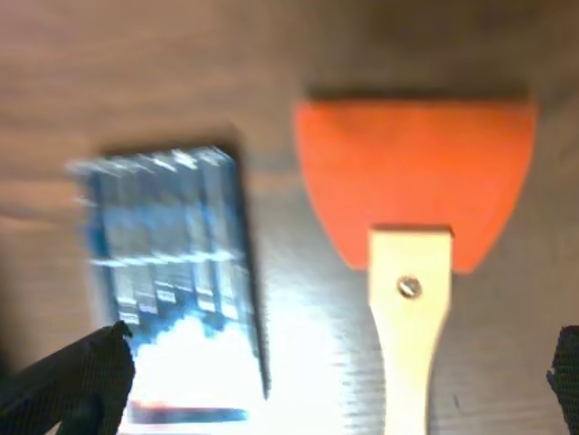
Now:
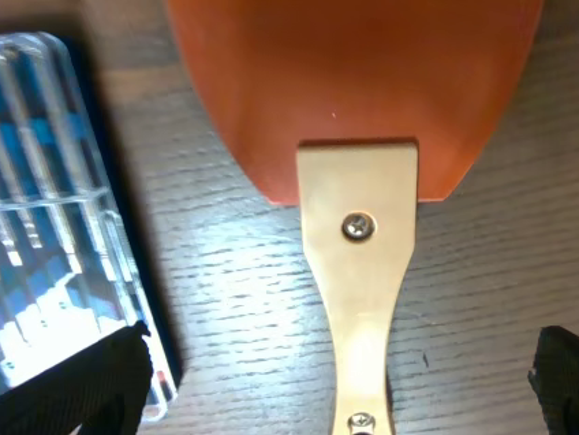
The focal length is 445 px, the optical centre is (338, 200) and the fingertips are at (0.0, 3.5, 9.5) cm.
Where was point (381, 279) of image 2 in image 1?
[424, 329]
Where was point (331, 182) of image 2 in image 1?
[391, 252]
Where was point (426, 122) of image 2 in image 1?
[458, 215]
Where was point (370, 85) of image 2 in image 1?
[420, 190]
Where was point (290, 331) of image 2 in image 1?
[352, 371]
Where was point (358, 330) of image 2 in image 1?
[406, 370]
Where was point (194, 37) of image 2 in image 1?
[310, 156]
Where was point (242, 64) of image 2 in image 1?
[338, 174]
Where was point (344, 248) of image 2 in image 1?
[399, 302]
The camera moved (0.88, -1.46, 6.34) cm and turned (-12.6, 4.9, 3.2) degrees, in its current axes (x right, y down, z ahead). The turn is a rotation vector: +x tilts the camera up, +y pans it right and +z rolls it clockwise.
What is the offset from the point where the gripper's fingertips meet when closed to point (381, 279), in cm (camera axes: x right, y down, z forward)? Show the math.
In image 1: (424, 329)
Lens distortion: small
With the camera's turn undone = (424, 329) rotated by (12.6, -4.9, -3.2) degrees = (387, 223)
Shift in y = 223 - 279 = -56 px
Pixels from centre = 223 - 200 = 23 px
Depth = (focal length * move down - pixels from centre * move ahead) / shift = (445 * (-1.46) - 23 * 6.34) / (-56) = (-649.7 - 145.82) / (-56) = -795.52 / (-56) = 14.2 cm
Right of the camera = (x - centre x) * depth / focal length = (381 - 338) * 14.2 / 445 = 1.4 cm
Down from the camera = (y - centre y) * depth / focal length = (279 - 200) * 14.2 / 445 = 2.5 cm
From the fingertips = (right, down, depth) - fingertips = (1.4, 2.5, 14.2) - (0.0, 3.5, 9.5) = (1.4, -1.0, 4.7) cm
If I closed now, would that point be between the fingertips? no
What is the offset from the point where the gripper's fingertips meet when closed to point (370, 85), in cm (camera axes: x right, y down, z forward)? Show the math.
In image 1: (420, 190)
Lens distortion: small, but the point shifts too little to triangulate reliably
Depth by eye ≈ 11.9 cm
Right of the camera = (x - centre x) * depth / focal length = (370 - 338) * 11.9 / 445 = 0.9 cm
Down from the camera = (y - centre y) * depth / focal length = (85 - 200) * 11.9 / 445 = -3.1 cm
From the fingertips = (right, down, depth) - fingertips = (0.9, -3.1, 11.9) - (0.0, 3.5, 9.5) = (0.9, -6.6, 2.4) cm
If I closed now, would that point be between the fingertips? no
